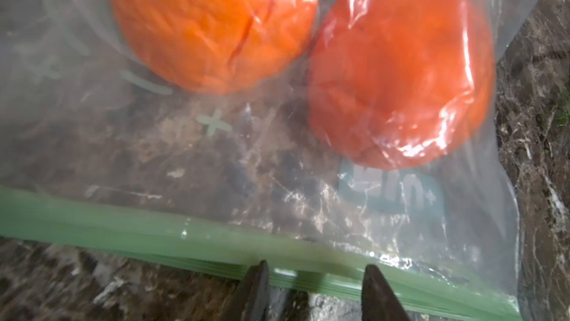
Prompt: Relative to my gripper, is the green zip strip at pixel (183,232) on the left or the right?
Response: left

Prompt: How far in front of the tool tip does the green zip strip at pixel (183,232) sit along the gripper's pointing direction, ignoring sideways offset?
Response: about 0.4 inches

